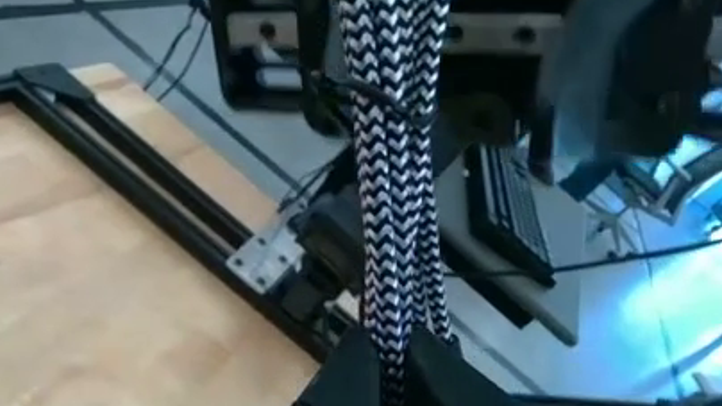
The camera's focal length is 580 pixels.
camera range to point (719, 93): 17 cm.
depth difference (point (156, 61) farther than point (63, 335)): 218 cm.
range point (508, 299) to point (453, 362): 83 cm.
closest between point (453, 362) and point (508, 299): Point (453, 362).
